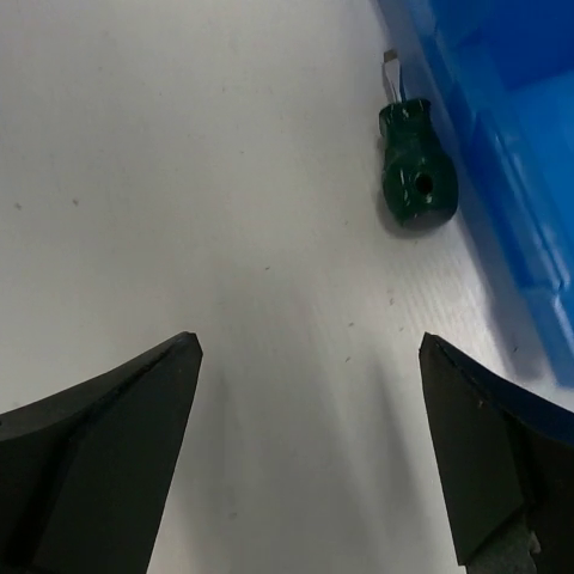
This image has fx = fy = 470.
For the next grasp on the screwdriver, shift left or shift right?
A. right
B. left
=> A
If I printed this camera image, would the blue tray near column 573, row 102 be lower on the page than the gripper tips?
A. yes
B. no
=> B
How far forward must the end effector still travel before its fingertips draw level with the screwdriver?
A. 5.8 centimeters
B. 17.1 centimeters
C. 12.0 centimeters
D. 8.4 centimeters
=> D
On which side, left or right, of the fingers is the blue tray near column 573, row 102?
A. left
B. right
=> B
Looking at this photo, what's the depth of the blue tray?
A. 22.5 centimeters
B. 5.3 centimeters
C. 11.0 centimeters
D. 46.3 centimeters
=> A
